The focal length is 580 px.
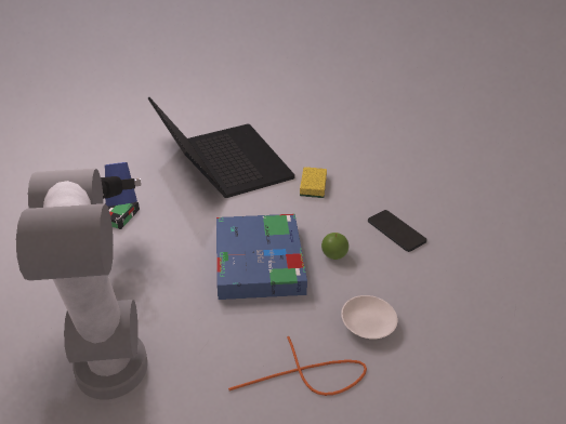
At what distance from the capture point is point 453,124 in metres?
1.926

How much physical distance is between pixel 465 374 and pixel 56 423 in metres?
0.780

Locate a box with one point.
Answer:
(259, 257)

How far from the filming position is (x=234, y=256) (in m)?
1.353

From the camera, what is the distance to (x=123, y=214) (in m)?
1.491

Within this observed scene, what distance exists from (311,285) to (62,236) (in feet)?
2.213

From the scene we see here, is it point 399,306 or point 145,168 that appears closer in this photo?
point 399,306

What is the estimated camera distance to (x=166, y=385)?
1.141 m

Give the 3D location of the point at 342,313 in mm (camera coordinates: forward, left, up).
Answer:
(1263, -126, -214)

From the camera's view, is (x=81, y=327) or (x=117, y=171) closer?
(x=81, y=327)

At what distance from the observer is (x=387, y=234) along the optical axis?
1486 millimetres

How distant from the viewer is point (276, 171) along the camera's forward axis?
168.0 cm

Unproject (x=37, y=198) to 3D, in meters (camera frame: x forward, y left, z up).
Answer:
(1.048, 0.450, 0.025)

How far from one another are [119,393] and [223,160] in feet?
2.601

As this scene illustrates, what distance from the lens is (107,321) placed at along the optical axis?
1.004m

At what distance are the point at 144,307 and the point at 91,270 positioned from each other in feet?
1.542

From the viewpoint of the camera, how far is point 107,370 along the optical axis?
1102mm

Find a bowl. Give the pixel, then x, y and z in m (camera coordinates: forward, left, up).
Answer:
(369, 317), at (1.281, -0.185, -0.226)

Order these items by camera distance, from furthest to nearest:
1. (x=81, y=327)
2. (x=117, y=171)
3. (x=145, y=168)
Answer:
1. (x=145, y=168)
2. (x=117, y=171)
3. (x=81, y=327)

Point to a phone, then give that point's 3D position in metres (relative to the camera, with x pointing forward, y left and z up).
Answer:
(397, 230), at (1.496, -0.290, -0.047)
